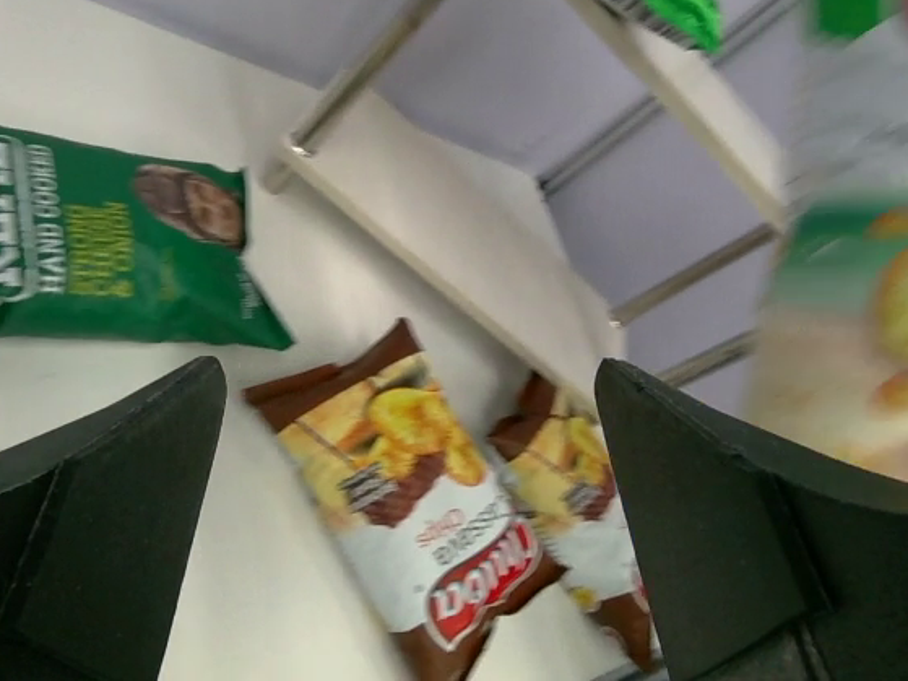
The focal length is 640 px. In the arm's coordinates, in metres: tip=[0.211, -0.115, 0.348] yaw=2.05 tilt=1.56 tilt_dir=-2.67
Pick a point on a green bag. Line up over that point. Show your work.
Green bag: at (57, 238)
Spot straight below the gripper: (44, 628)
Offset right in the picture ≈ -0.083 m, ignoring height (the point only appears right of the landing spot because of the viewpoint)
Offset up in the picture ≈ 0.205 m
Picture right, in the arm's axes = (cos(yaw), sin(yaw)) = (cos(2.05), sin(2.05)) = (-0.461, 0.887)
Picture up, in the arm's axes = (-sin(yaw), cos(yaw)) = (-0.887, -0.461)
Move = offset right × picture right + offset up × picture up = -0.083 × (-0.461, 0.887) + 0.205 × (-0.887, -0.461) = (-0.144, -0.168) m
Target = tip + move = (0.211, -0.115) + (-0.144, -0.168) = (0.067, -0.283) m
Length of the move = √((-0.144)² + (-0.168)²) = 0.221 m
Lined up before moving (within 0.02 m)? 0.221 ≥ 0.02, so no
